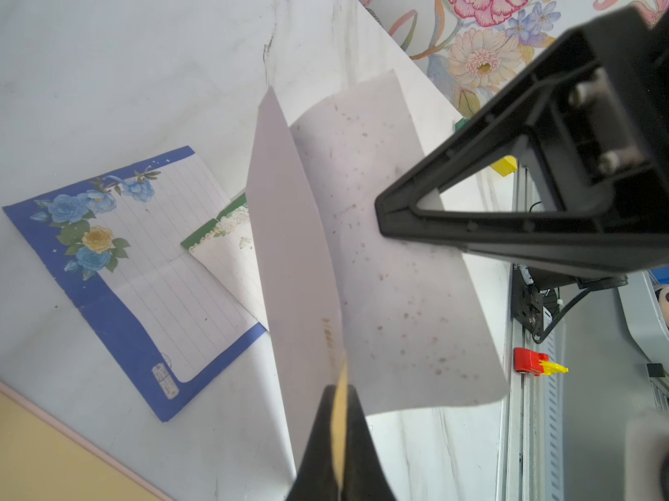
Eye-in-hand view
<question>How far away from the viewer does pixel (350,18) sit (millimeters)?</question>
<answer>482 mm.</answer>
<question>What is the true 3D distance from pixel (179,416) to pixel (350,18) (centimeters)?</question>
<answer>57.9 cm.</answer>
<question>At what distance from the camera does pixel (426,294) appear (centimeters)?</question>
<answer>9.4 cm.</answer>
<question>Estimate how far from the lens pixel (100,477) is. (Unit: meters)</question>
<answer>0.170 m.</answer>
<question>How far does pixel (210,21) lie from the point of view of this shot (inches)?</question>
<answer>12.7 in.</answer>
